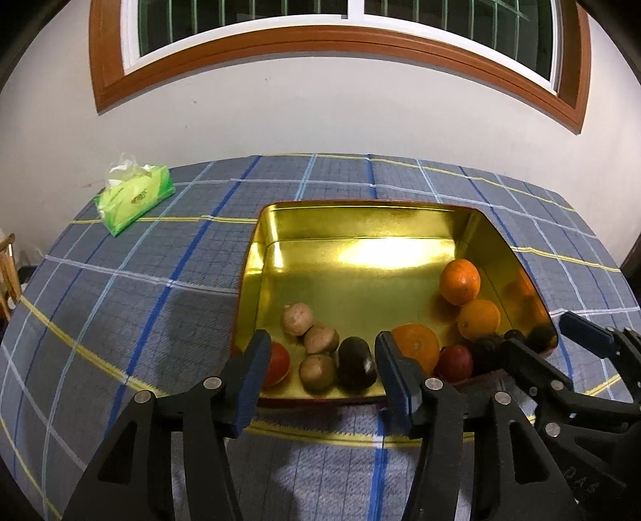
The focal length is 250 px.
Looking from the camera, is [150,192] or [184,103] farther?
[184,103]

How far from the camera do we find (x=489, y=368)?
131 millimetres

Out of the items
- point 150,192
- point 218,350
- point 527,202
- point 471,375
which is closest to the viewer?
point 471,375

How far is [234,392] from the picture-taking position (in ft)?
0.229

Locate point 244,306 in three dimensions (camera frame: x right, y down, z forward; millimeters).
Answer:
(-52, 24, 160)

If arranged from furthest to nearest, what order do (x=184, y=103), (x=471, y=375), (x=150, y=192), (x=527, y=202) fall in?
(x=184, y=103), (x=527, y=202), (x=150, y=192), (x=471, y=375)

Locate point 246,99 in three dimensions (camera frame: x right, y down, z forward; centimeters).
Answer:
(-17.8, -40.4, 45.8)

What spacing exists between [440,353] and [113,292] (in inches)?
13.10

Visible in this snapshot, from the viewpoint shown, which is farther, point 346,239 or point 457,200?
point 457,200

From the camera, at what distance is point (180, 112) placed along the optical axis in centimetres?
45.9

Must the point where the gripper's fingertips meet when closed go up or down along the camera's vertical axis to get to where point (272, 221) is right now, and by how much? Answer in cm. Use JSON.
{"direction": "up", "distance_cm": 8.3}

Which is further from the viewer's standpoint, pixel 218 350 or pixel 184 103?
pixel 184 103

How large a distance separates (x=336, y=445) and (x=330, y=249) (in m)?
0.181

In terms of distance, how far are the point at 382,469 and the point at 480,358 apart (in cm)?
10.1

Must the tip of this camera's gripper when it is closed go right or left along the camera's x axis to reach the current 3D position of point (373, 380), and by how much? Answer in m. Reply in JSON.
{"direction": "right", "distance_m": 0.035}

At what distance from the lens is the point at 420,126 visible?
49.1cm

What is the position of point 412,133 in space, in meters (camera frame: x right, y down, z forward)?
(0.220, -0.337, 0.507)

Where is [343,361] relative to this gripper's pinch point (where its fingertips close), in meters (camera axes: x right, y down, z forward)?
(0.014, 0.024, 0.022)

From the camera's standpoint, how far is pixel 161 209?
0.322 m

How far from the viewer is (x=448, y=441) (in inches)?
1.85

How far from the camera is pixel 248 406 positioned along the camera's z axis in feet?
0.242

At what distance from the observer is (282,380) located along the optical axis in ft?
0.526

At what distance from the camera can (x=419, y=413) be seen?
6.3 cm

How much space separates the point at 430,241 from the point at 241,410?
25.6cm

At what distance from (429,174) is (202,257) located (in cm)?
39.6

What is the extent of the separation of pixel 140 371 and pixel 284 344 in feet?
0.430

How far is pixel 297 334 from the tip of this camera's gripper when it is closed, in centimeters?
4.6
